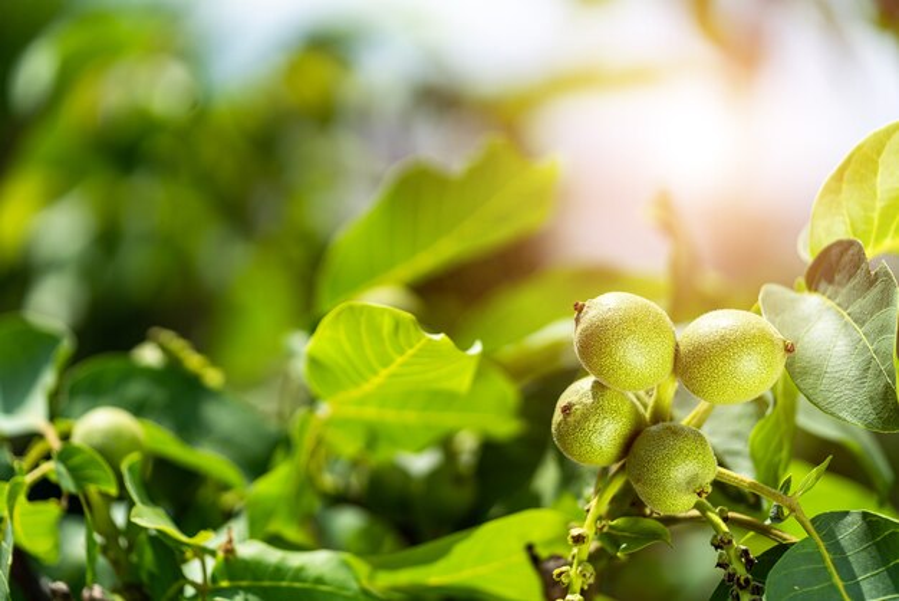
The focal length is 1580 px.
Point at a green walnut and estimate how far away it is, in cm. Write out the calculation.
Position in the image: (730, 355)
Edge pixels: (675, 363), (792, 348)
Size in pixels = sqrt((792 - 675)**2 + (363 - 348)**2) = 118 px
True size ~ 3.8 cm
Depth = focal length * true size / size in pixels = 1580 * 3.8 / 118 = 50.9 cm
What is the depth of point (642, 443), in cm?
51.2
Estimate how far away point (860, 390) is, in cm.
50.1
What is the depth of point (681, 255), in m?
0.73
